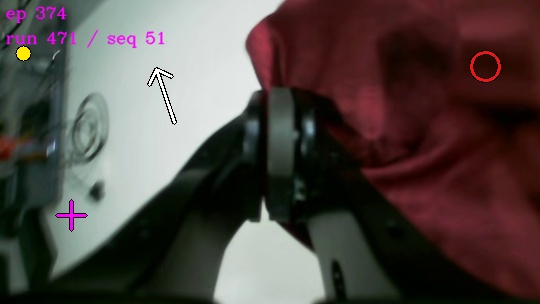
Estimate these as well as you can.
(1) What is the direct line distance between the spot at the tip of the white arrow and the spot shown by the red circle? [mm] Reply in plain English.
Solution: Best guess: 303 millimetres.
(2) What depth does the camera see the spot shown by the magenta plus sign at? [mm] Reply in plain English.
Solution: Depth: 475 millimetres.
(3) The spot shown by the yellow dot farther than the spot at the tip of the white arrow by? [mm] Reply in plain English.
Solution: Approximately 395 millimetres.
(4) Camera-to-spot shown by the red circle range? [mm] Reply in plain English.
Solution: Close to 129 millimetres.
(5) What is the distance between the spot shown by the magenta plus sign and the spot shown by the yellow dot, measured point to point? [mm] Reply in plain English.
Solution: roughly 507 millimetres
